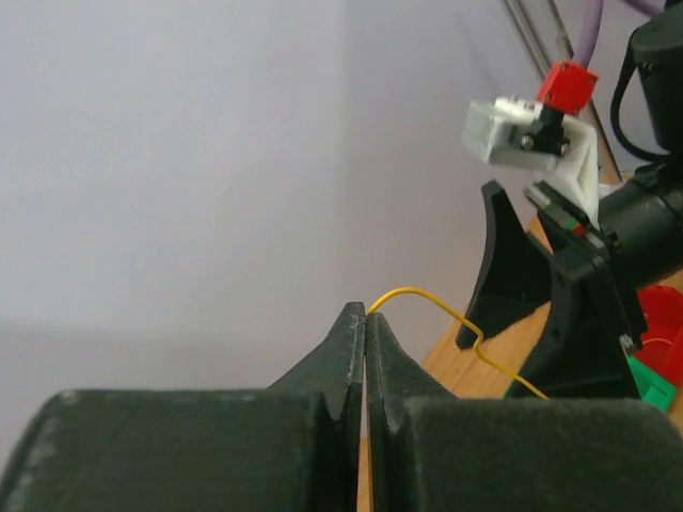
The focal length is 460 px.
The spot at (379, 378) lies at roughly 3.5 inches from the camera.
Of the pair the spot at (529, 373) and the spot at (273, 185), the one farther out is the spot at (273, 185).
The nearer to the camera, of the spot at (486, 331) and the spot at (191, 249), is the spot at (486, 331).
As the crow flies, the spot at (273, 185) to the spot at (486, 331) is 20.1 inches.
Along the camera's viewing axis, the spot at (220, 207) is 28.4 inches out.
The spot at (362, 50) has a depth from the camera of 31.1 inches.
Straight-line distance, the spot at (362, 50) to the spot at (191, 249): 17.2 inches.
